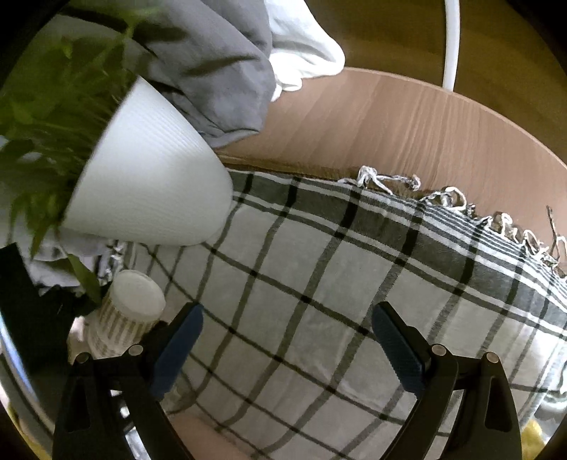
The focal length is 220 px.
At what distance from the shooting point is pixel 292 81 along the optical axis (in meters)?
0.228

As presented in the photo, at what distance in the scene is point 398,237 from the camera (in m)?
0.153

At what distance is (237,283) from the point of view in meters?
0.200

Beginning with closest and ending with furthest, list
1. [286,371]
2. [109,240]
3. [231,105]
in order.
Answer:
[286,371] < [231,105] < [109,240]

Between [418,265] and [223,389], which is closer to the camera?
[418,265]

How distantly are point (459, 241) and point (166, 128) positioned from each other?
238 mm

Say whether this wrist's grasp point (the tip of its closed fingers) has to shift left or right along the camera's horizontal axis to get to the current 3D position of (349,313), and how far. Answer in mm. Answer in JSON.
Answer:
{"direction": "right", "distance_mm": 48}

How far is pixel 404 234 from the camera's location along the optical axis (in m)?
0.151

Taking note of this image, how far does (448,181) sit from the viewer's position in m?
0.148

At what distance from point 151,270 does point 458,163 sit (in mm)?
382

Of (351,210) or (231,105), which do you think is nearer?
(351,210)

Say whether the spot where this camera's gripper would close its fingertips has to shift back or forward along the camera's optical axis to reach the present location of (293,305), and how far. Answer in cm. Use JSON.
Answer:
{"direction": "forward", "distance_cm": 4.5}

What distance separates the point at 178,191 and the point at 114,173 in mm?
61

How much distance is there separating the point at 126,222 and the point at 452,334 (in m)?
0.262

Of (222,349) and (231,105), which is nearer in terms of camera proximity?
(222,349)

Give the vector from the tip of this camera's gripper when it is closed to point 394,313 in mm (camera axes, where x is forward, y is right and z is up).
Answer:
(-40, 50, 3)

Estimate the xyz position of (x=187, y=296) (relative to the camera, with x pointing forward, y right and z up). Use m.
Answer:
(0.222, -0.111, -0.061)

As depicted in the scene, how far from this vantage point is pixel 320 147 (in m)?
0.206

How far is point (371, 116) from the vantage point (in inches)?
7.54

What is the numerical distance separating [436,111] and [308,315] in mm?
250

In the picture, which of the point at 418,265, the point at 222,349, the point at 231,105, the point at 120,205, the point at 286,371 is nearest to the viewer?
the point at 120,205

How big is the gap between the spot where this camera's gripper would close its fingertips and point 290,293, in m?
0.049

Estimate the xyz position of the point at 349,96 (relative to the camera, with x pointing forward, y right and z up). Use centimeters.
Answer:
(20.8, 7.6, 17.4)

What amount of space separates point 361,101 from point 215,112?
0.575 feet

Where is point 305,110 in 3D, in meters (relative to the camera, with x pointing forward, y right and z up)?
(0.226, 0.024, 0.159)

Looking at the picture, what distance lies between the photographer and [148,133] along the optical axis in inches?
4.41

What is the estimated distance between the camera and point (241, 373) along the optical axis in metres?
0.178
